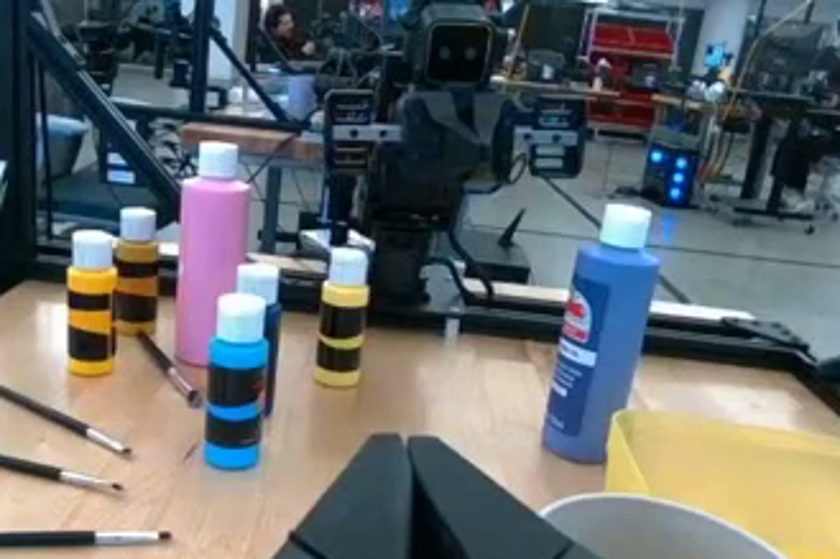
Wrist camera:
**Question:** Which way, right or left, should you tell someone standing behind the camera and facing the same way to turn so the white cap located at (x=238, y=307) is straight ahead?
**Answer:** left

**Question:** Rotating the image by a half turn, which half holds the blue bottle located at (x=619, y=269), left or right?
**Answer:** left

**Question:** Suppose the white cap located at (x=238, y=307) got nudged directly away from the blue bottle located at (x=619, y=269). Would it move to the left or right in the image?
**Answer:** left

